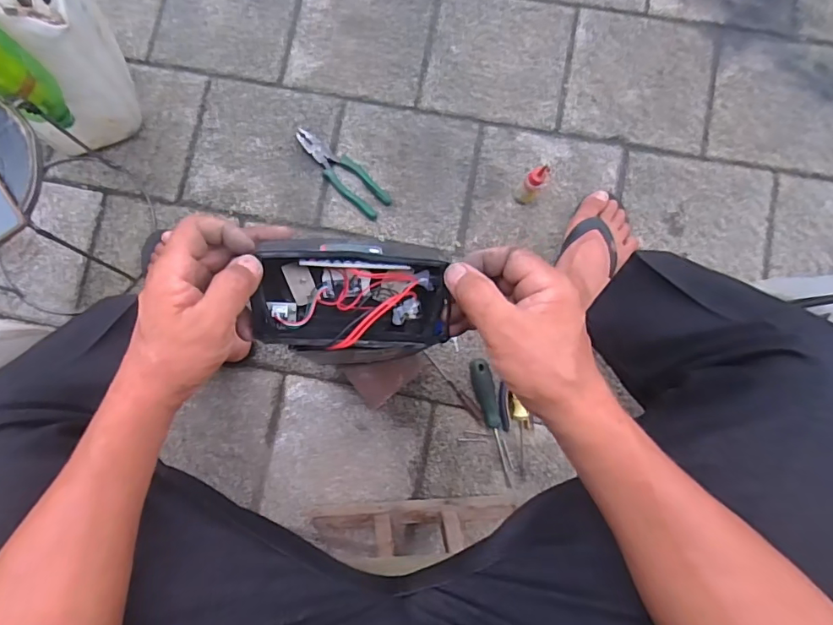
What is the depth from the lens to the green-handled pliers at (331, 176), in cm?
85.5
